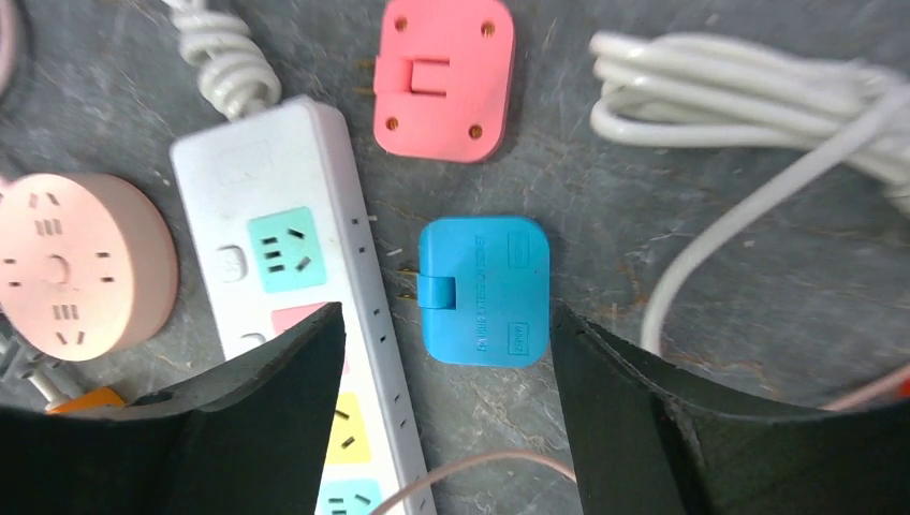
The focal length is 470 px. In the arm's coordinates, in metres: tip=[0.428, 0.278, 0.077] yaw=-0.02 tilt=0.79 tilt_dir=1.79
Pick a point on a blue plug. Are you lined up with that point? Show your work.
Blue plug: pixel (484, 254)
Spot straight below the gripper: (475, 284)
Gap right in the image ≈ 0.004 m
Gap up in the image ≈ 0.012 m
Image right, in the arm's axes = (cos(yaw), sin(yaw)) = (cos(-0.02), sin(-0.02)) = (1.000, -0.020)
Image up, in the arm's axes = (-sin(yaw), cos(yaw)) = (0.020, 1.000)
Move = gap right × image right + gap up × image up = 0.004 × (1.000, -0.020) + 0.012 × (0.020, 1.000) = (0.004, 0.012) m
Target = tip + move = (0.428, 0.278) + (0.004, 0.012) = (0.432, 0.290) m
Length of the move = √(0.004² + 0.012²) = 0.013 m
Lined up (within 0.02 m)? 0.013 < 0.02, so yes
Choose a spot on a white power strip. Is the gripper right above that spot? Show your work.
White power strip: pixel (263, 168)
Spot straight below the gripper: (475, 284)
Gap right in the image ≈ -0.092 m
Gap up in the image ≈ 0.048 m
Image right, in the arm's axes = (cos(yaw), sin(yaw)) = (cos(-0.02), sin(-0.02)) = (1.000, -0.020)
Image up, in the arm's axes = (-sin(yaw), cos(yaw)) = (0.020, 1.000)
Move = gap right × image right + gap up × image up = -0.092 × (1.000, -0.020) + 0.048 × (0.020, 1.000) = (-0.091, 0.050) m
Target = tip + move = (0.428, 0.278) + (-0.091, 0.050) = (0.337, 0.328) m
Length of the move = √((-0.091)² + 0.050²) = 0.104 m
Lined up (within 0.02 m)? 0.104 ≥ 0.02, so no
